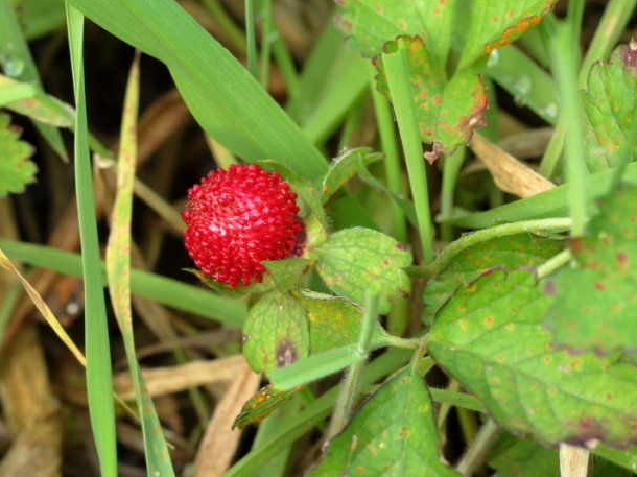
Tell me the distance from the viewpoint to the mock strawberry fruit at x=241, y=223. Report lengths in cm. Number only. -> 10.5
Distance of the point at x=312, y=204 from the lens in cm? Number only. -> 11.0
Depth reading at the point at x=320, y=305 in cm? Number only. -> 10.8
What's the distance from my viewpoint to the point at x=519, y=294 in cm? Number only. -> 10.0
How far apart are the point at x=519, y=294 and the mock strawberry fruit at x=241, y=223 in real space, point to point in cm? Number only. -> 2.6
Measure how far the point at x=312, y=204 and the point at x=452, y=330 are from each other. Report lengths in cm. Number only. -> 1.9
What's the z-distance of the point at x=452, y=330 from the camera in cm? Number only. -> 10.4
